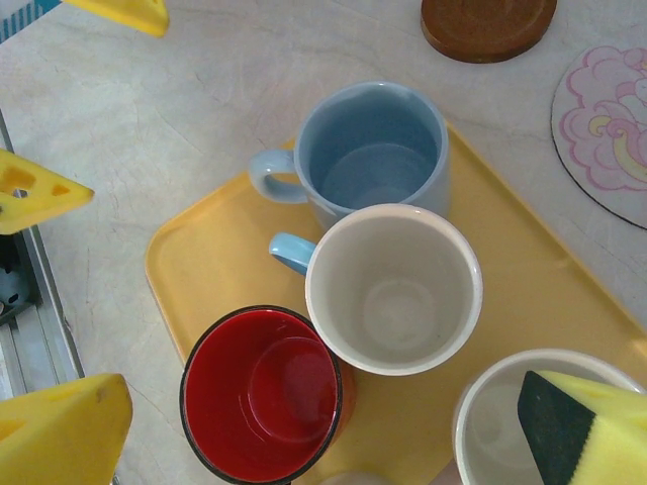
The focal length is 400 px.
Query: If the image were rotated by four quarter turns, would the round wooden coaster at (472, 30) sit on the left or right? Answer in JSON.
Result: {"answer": "right"}
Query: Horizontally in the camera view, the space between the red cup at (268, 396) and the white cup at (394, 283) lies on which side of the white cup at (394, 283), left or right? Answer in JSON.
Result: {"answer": "left"}
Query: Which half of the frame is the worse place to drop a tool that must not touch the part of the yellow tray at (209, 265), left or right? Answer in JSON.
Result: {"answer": "left"}
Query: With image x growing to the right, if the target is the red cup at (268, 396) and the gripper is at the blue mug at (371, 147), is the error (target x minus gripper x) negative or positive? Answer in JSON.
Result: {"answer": "negative"}
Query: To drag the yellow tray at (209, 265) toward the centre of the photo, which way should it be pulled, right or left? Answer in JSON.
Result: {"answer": "right"}
